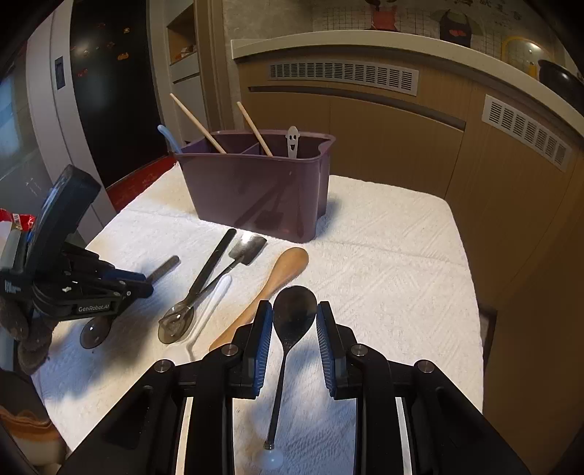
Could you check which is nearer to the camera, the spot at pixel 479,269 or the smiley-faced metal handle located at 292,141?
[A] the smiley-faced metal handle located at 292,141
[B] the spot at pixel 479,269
A
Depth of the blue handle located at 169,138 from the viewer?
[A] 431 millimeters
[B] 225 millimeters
B
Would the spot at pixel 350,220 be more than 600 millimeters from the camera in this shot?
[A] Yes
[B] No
B
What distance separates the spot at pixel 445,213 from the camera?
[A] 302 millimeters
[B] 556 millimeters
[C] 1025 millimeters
A
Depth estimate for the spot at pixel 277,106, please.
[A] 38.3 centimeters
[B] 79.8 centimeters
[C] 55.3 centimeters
B
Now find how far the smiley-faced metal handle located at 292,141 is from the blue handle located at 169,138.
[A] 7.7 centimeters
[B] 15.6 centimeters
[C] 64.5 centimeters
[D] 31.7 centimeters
B
